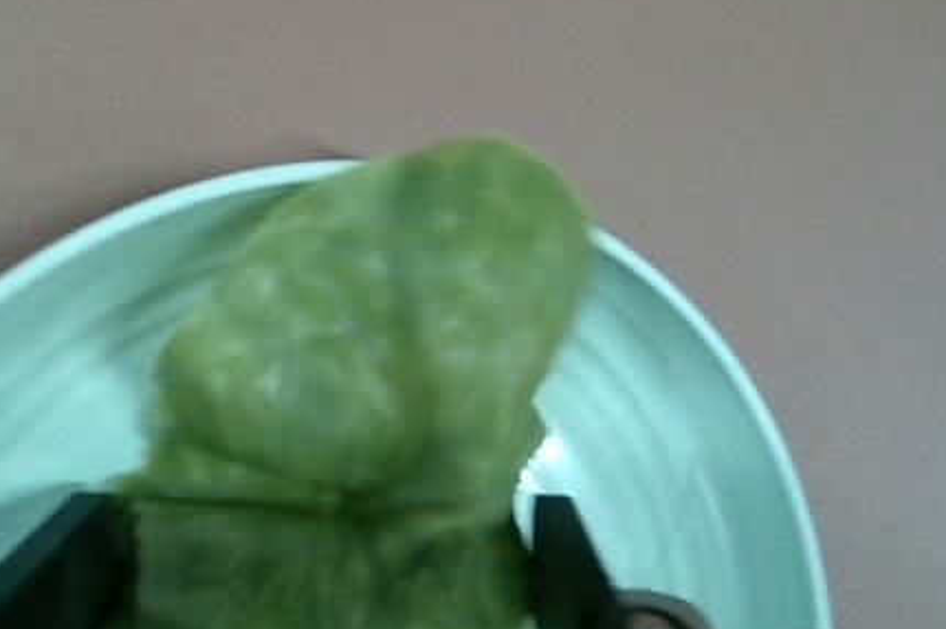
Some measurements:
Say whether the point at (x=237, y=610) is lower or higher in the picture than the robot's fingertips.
Lower.

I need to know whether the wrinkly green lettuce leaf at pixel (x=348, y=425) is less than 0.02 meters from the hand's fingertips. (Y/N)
N.

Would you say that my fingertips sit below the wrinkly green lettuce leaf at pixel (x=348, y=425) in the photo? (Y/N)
Y.

